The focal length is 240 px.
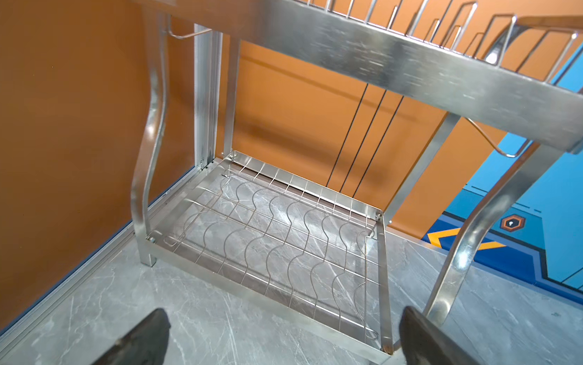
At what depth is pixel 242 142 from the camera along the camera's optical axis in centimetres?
62.3

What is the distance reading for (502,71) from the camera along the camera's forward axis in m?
0.150

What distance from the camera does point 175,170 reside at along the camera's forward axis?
55.2cm

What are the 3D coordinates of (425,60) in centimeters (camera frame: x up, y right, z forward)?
(7.5, 8.8, 15.8)

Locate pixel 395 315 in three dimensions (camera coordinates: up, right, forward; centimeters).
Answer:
(-21.8, 18.2, 41.5)

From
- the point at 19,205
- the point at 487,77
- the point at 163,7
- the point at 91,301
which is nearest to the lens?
the point at 487,77

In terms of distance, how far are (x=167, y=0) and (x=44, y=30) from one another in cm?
16.3

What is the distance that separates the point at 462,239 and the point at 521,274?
22.35 inches

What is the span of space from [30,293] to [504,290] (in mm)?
858

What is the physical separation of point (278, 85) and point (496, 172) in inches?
19.35

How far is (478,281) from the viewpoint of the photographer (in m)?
0.531

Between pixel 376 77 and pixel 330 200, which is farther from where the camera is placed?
pixel 330 200

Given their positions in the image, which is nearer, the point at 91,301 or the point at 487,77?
the point at 487,77

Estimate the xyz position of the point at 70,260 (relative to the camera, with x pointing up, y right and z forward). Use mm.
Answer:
(-112, -337, 348)

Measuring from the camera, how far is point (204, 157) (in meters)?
0.639

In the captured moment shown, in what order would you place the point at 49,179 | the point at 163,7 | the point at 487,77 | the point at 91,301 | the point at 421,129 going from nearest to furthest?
the point at 487,77, the point at 163,7, the point at 49,179, the point at 91,301, the point at 421,129

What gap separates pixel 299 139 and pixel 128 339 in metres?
0.528

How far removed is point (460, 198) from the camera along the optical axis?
0.547m

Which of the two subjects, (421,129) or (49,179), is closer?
(49,179)

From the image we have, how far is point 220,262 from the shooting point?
1.324 ft

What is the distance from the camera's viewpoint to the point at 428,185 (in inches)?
21.55

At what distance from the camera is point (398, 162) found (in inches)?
21.25

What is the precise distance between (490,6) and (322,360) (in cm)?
56.5
